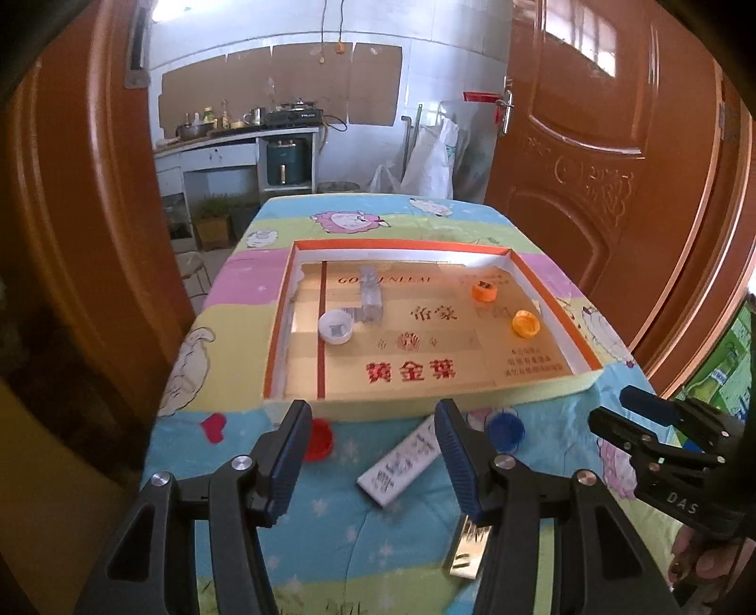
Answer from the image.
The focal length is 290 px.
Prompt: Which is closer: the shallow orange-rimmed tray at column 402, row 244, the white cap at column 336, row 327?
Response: The white cap, it seems.

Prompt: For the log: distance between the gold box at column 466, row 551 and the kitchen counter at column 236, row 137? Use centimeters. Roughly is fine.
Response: Looks like 176cm.

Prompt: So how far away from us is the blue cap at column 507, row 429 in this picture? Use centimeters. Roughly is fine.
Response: It's roughly 19cm from the lens.

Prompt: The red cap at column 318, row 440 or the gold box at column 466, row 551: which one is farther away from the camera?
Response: The farther one is the red cap.

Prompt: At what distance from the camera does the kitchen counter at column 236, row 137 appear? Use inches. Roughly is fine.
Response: About 46in.

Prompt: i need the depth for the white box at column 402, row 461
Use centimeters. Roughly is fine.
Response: It's about 17cm away.

